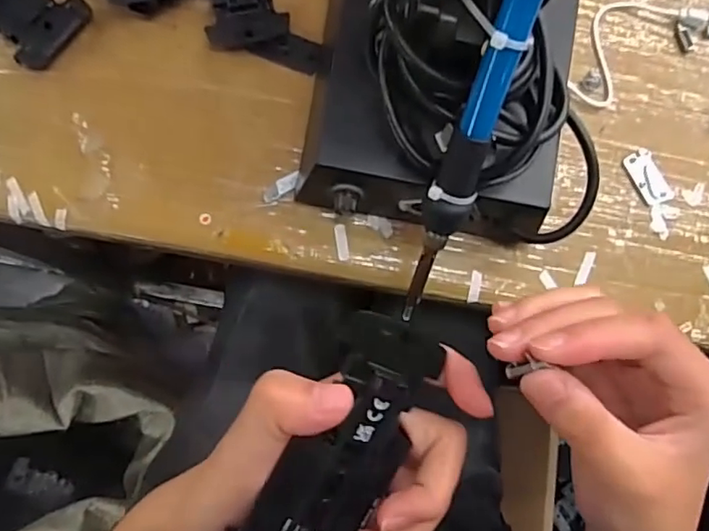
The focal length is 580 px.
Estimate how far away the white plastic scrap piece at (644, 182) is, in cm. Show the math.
Edges: (632, 153), (663, 205)
Real size ≈ 3.7 cm
Size in pixels = √((663 − 632)² + (205 − 153)²) = 61 px
Depth = focal length × real size ÷ size in pixels = 580 × 3.7 ÷ 61 = 35.2 cm
